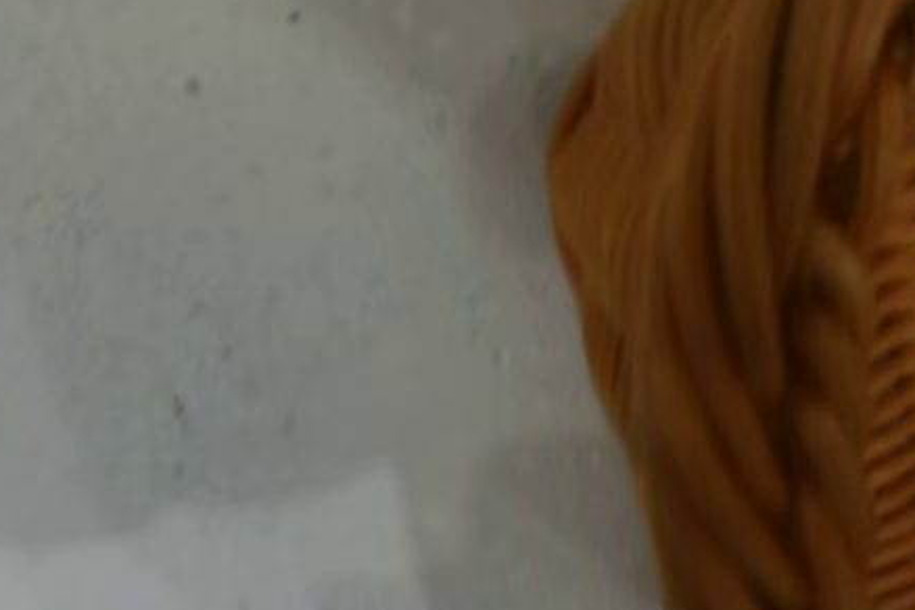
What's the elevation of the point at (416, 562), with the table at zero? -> Its height is 0.0 centimetres.
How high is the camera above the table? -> It's 16.9 centimetres up.
